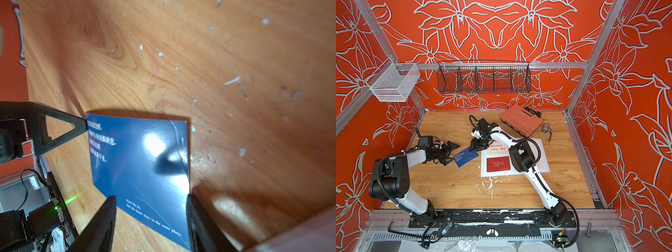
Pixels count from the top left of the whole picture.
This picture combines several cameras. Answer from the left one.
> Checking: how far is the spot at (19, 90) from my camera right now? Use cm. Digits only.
38.6
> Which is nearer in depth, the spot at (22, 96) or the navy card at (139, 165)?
navy card at (139, 165)
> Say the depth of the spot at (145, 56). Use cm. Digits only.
10.0
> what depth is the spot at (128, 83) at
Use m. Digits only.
0.116
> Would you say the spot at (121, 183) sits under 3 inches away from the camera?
No
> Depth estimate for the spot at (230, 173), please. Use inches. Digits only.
3.2
